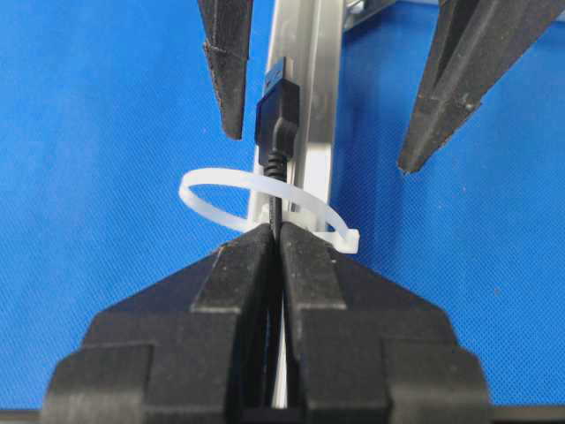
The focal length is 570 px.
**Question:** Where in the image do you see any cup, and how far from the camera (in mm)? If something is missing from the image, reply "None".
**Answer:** None

**Question:** Give me the direct distance from pixel (74, 238) to pixel (385, 332). Answer in a sentence.
**Answer:** The segment joining pixel (74, 238) and pixel (385, 332) has a length of 175 mm.

